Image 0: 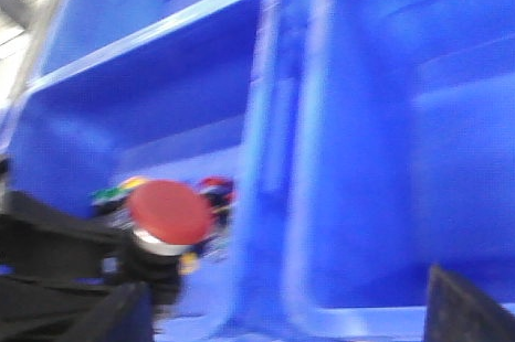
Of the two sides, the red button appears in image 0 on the left.
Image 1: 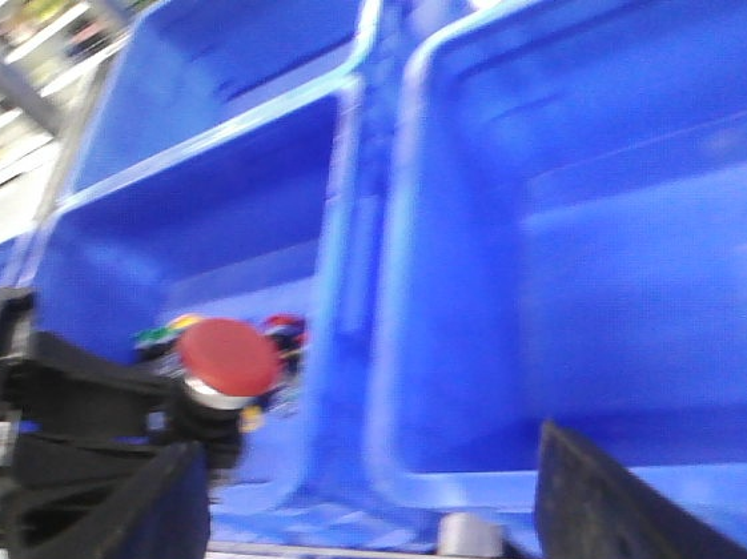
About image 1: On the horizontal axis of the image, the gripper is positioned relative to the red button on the right.
